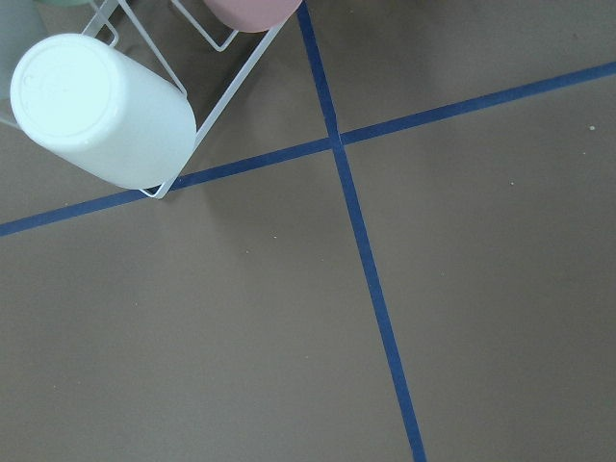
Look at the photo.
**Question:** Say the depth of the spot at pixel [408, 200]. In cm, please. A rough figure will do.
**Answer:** 36 centimetres

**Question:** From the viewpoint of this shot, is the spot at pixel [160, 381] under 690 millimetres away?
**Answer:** Yep

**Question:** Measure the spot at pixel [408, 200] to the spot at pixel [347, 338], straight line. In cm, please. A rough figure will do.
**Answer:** 12 centimetres

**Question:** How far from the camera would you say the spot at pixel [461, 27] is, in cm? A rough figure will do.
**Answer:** 36 centimetres

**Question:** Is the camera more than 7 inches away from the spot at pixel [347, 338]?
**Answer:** Yep

